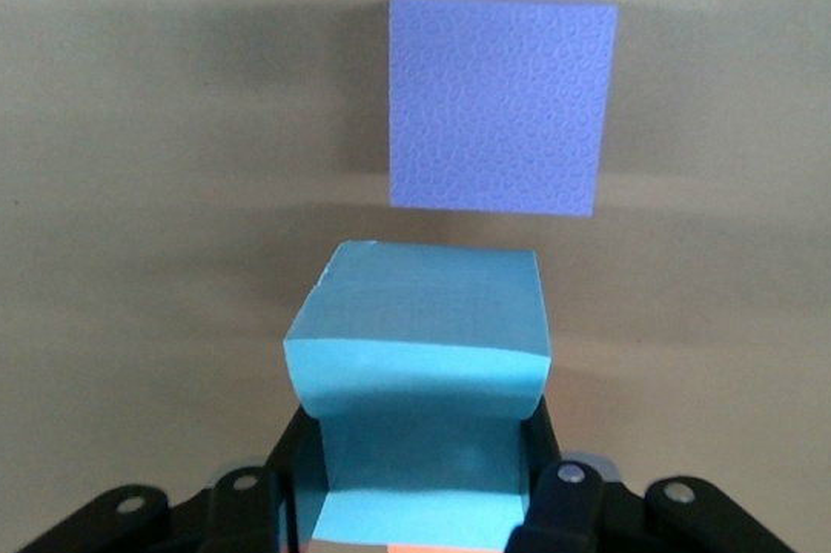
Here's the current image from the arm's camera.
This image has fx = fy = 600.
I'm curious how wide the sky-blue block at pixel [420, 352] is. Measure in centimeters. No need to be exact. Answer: around 6 centimeters
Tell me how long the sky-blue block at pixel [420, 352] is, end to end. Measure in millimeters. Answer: around 81 millimeters
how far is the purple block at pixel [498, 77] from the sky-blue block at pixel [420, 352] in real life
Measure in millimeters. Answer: around 75 millimeters
